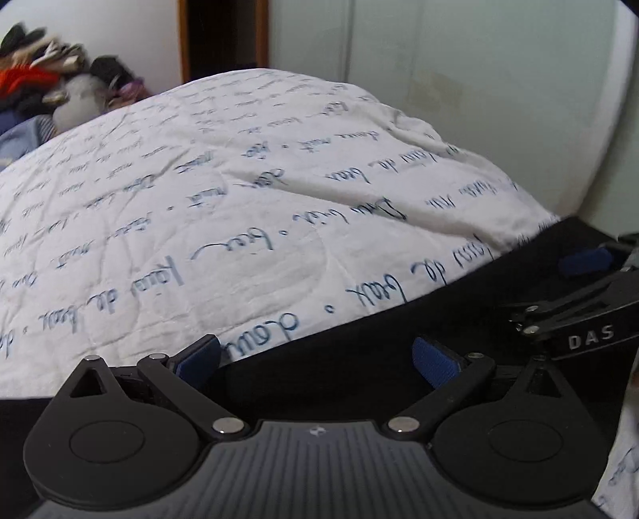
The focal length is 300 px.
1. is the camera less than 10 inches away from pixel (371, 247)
yes
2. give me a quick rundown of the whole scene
A two-fingered gripper with blue pads is over black fabric, next to a white cloth covered in blue cursive writing. Behind that there's a mixed heap of stuff on the left, a dark opening with a wooden frame, and pale smooth panels on the right.
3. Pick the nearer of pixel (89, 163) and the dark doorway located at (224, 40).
pixel (89, 163)
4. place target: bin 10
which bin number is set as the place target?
Bin 10
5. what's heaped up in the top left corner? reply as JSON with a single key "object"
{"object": "pile of clothes"}
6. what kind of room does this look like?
It looks like a bedroom.
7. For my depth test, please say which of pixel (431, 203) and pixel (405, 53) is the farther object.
pixel (405, 53)
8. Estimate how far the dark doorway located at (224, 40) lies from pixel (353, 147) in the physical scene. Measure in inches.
145.8 inches
